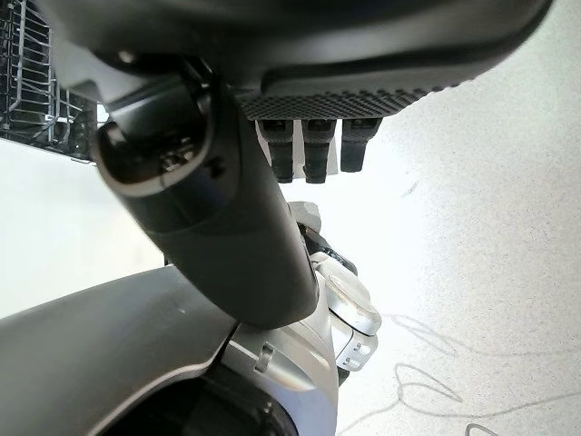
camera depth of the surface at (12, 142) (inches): 15
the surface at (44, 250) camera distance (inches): 16
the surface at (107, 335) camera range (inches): 3
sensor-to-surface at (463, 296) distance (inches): 28
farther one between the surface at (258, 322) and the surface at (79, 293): surface at (258, 322)
